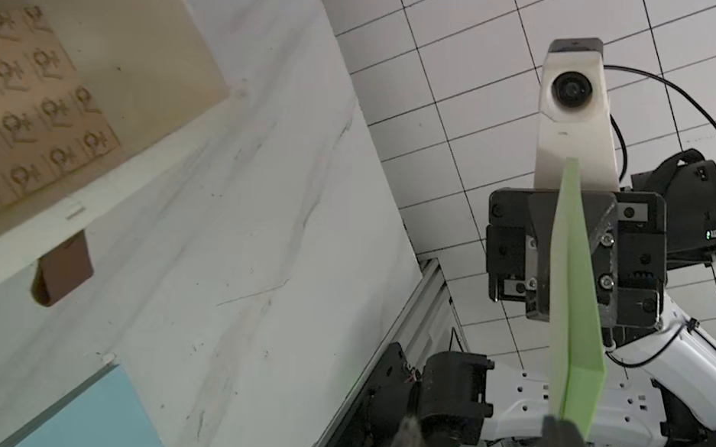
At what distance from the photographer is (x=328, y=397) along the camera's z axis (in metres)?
0.604

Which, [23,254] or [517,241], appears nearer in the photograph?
[23,254]

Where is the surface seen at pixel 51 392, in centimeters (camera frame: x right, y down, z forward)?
(-18.1, 9.3, 38.3)

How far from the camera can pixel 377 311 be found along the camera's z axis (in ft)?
2.351

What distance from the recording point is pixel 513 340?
0.869m

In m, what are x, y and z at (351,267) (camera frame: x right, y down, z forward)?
(0.000, 0.050, 0.687)

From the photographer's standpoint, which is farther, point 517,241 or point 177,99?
point 177,99

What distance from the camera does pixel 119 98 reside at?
13.25 inches

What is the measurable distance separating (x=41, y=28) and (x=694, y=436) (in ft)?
1.992

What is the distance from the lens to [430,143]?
800 millimetres

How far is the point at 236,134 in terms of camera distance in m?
0.552

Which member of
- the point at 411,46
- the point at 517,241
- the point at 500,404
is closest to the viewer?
the point at 517,241

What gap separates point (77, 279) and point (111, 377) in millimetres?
159

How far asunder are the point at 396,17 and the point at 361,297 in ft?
1.263

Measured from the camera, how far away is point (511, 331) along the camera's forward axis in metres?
0.865

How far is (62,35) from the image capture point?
0.306m

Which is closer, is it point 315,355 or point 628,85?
point 315,355

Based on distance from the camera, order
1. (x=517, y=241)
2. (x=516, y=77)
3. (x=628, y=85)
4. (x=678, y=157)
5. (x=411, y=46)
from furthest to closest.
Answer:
(x=411, y=46) > (x=516, y=77) > (x=628, y=85) > (x=678, y=157) > (x=517, y=241)

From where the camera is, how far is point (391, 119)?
0.815 meters

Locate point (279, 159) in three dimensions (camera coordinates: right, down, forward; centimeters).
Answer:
(-8.1, -6.9, 60.1)

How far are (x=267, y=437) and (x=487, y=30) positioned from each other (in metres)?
0.540

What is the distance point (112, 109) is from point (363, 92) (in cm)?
53.1

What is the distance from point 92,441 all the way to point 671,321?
0.442 metres
